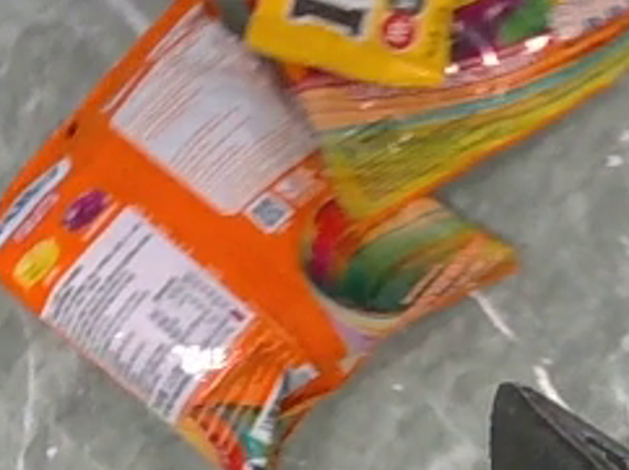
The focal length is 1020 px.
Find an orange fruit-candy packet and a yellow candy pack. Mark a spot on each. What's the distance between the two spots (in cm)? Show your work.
Orange fruit-candy packet: pixel (178, 235), depth ≈ 33.4 cm
Yellow candy pack: pixel (357, 1), depth ≈ 33.1 cm
Difference in the image plane ≈ 9.6 cm
Depth difference = 33.4 − 33.1 = 0.3 cm
Straight-line distance = √(difference in the image plane² + depth difference²) = √(9.6² + 0.3²) = 9.6 cm
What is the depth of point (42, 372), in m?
0.371
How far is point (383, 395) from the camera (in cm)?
35.7
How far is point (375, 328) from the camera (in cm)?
32.9
